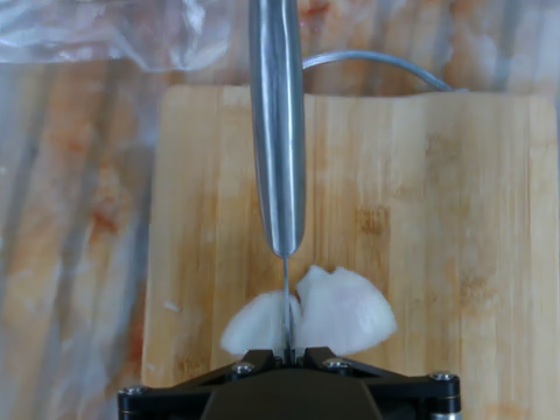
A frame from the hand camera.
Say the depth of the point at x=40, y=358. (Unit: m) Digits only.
0.314

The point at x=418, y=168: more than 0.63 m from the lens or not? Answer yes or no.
No

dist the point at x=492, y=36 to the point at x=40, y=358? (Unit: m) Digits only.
0.337

